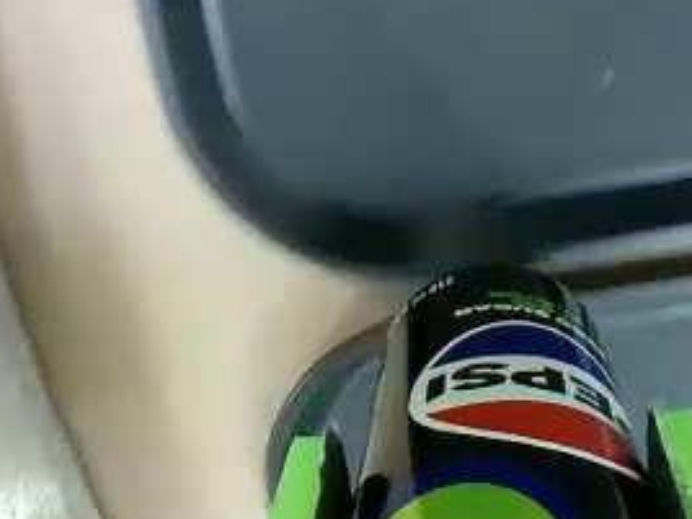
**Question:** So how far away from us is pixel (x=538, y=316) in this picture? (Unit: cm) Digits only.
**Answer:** 17.7

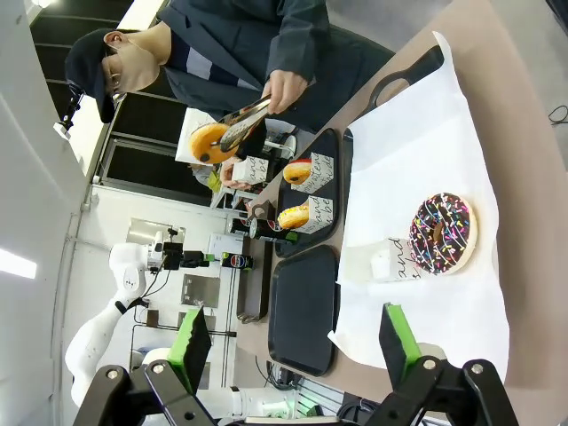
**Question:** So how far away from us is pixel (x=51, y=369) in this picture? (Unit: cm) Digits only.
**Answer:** 265.1

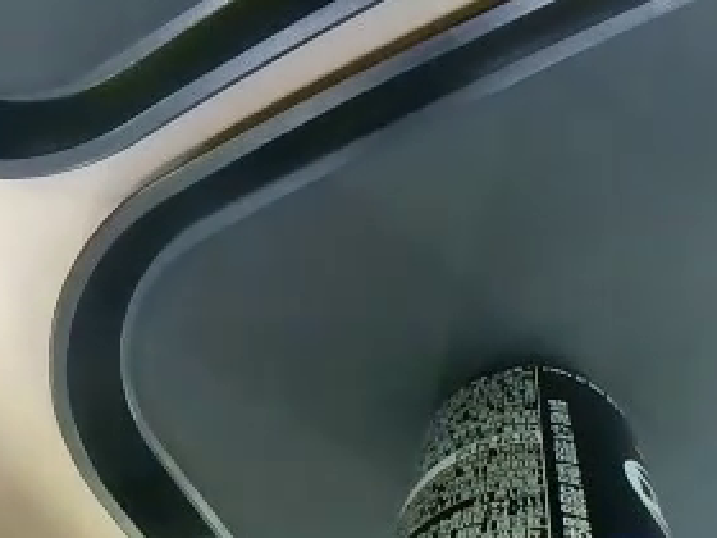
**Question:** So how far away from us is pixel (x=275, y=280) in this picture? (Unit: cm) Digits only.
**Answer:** 21.0

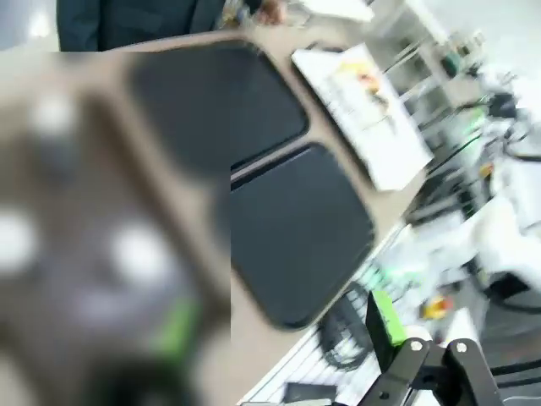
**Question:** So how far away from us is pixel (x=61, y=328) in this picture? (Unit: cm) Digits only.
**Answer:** 28.5

